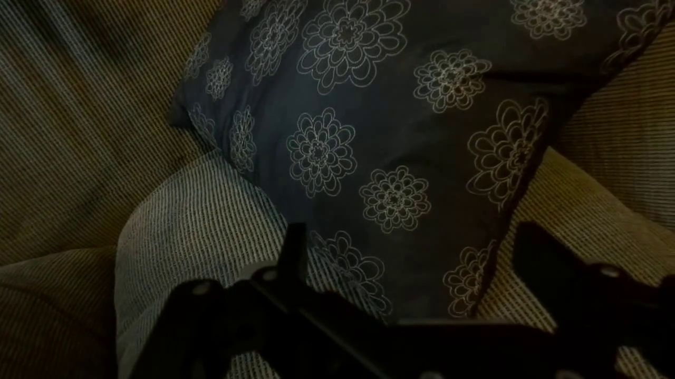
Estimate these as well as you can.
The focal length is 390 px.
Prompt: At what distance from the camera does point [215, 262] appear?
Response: 42.1 centimeters.

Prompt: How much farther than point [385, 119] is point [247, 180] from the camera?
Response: 14.8 centimeters.

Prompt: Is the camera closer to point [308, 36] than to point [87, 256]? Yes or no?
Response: Yes.

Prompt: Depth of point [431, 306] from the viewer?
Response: 30.6 centimeters.

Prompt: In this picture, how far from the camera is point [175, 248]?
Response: 45.3 centimeters.

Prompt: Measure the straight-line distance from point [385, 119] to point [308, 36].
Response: 11.4 centimeters.

